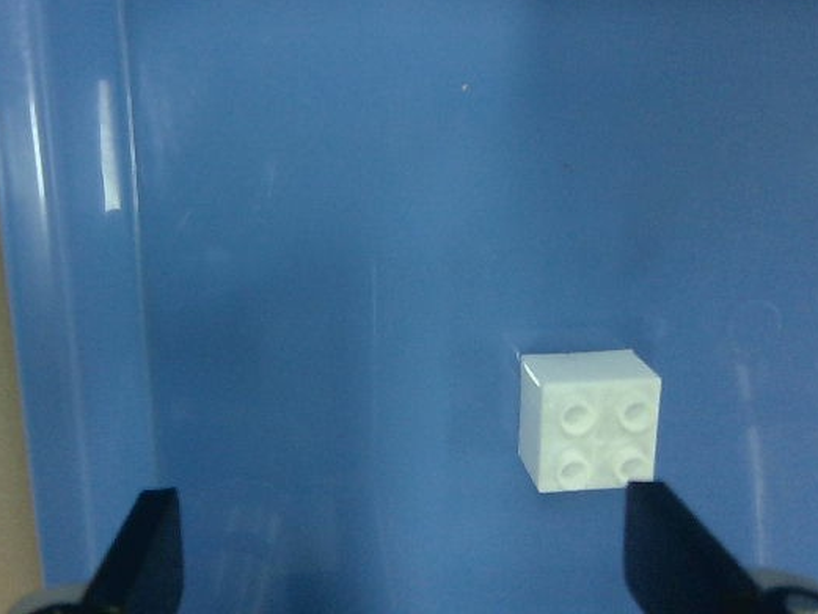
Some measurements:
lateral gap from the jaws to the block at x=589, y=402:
5.3 cm to the right
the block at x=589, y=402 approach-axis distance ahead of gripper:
3.2 cm
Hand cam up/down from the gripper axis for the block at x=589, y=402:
up
